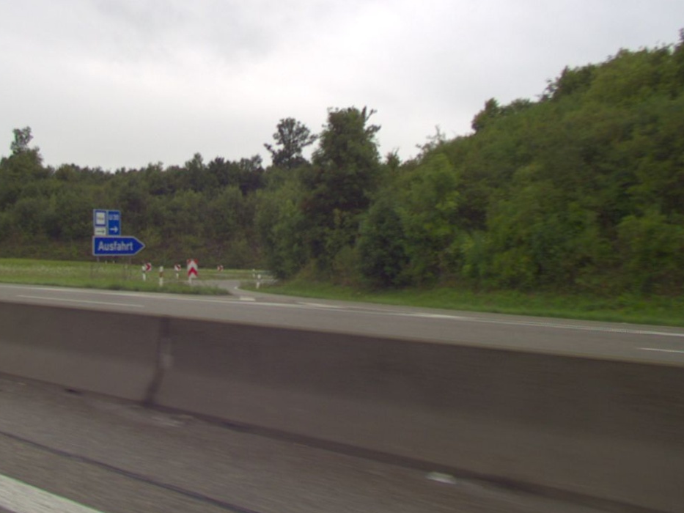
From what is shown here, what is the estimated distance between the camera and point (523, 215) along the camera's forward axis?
3119 centimetres

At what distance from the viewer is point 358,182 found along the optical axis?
45676 mm

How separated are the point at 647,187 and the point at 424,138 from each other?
20.1 meters

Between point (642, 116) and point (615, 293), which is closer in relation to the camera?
point (615, 293)

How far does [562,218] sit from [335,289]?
1475cm

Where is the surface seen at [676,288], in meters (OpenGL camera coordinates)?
(10.89, -0.98, -27.43)

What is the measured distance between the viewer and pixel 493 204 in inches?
1273

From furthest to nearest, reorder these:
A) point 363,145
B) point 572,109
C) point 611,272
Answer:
point 363,145, point 572,109, point 611,272

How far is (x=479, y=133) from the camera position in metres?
48.6

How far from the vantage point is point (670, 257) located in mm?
27661

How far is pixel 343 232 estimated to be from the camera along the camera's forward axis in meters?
44.5

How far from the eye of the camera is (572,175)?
105ft

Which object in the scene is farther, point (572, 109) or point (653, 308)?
point (572, 109)

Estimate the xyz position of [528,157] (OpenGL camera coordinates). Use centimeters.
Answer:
(867, 469, -3770)

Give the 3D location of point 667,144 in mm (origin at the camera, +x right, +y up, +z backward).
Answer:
(12559, 4385, -32157)

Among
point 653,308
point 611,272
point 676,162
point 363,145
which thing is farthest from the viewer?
point 363,145

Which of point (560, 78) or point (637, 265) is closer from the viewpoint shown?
point (637, 265)

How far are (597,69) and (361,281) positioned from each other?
16.4 metres

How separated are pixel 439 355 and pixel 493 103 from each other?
4190 cm

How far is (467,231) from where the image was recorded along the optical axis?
36.6 meters

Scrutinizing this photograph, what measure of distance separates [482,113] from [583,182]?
1922 centimetres

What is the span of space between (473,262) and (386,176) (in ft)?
44.7

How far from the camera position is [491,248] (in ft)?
110
